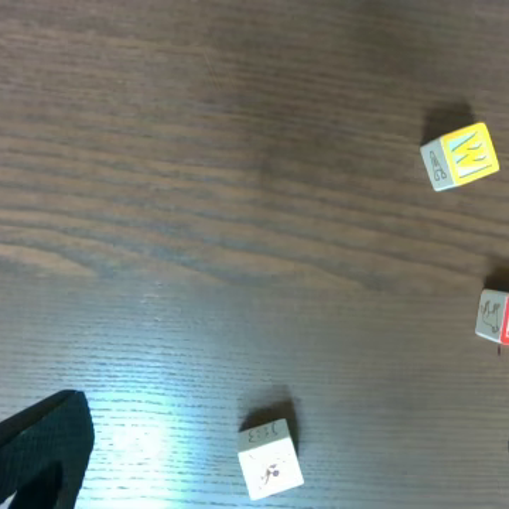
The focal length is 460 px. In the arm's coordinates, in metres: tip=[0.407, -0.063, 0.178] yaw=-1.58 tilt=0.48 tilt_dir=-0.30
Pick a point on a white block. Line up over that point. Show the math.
White block: at (489, 311)
Going straight down, the gripper lands at: (250, 312)
Offset right in the picture ≈ 0.147 m
Offset up in the picture ≈ 0.001 m
Picture right, in the arm's axes = (cos(yaw), sin(yaw)) = (cos(-1.58), sin(-1.58)) = (-0.009, -1.000)
Picture up, in the arm's axes = (-sin(yaw), cos(yaw)) = (1.000, -0.009)
Move = offset right × picture right + offset up × picture up = 0.147 × (-0.009, -1.000) + 0.001 × (1.000, -0.009) = (0.000, -0.147) m
New position = tip + move = (0.407, -0.063) + (0.000, -0.147) = (0.407, -0.210) m
Distance to move = √(0.000² + (-0.147)²) = 0.147 m
Lined up before moving (within 0.02 m)? 0.147 ≥ 0.02, so no
